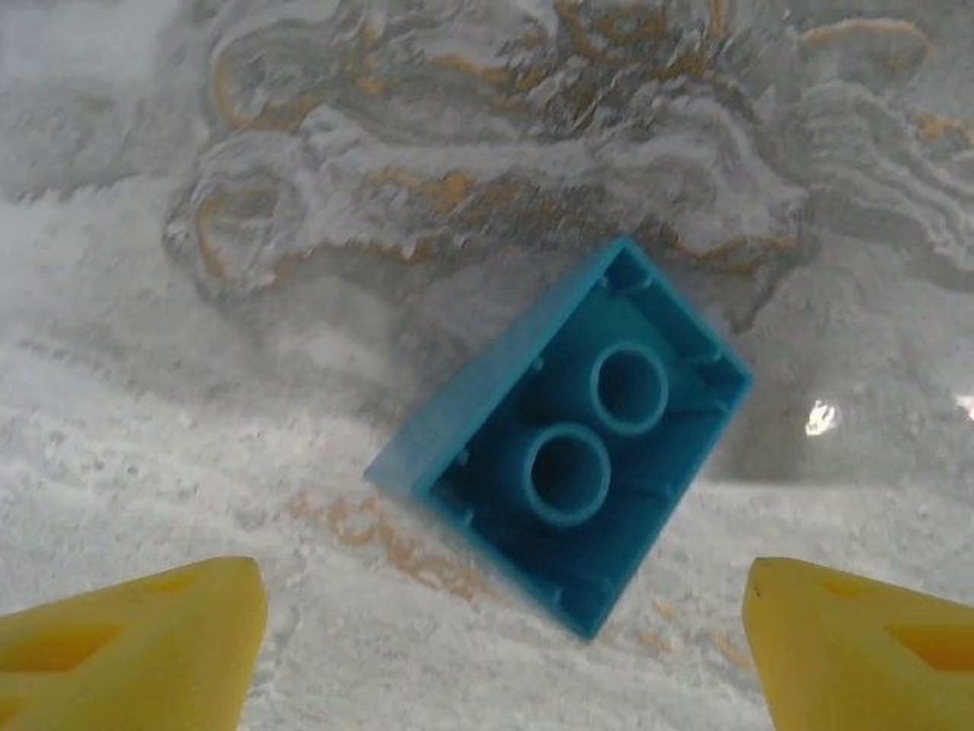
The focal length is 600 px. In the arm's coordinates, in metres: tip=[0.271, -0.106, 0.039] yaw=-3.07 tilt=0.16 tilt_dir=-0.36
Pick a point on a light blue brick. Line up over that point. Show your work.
Light blue brick: at (571, 457)
Where the gripper would land: (521, 497)
Gap right in the image ≈ 0.010 m
Gap up in the image ≈ 0.023 m
Image right, in the arm's axes = (cos(yaw), sin(yaw)) = (cos(-3.07), sin(-3.07)) = (-0.997, -0.072)
Image up, in the arm's axes = (-sin(yaw), cos(yaw)) = (0.072, -0.997)
Move = gap right × image right + gap up × image up = 0.010 × (-0.997, -0.072) + 0.023 × (0.072, -0.997) = (-0.008, -0.024) m
Target = tip + move = (0.271, -0.106) + (-0.008, -0.024) = (0.263, -0.130) m
Distance to move = √((-0.008)² + (-0.024)²) = 0.025 m
Lined up before moving (within 0.02 m)? 0.025 ≥ 0.02, so no
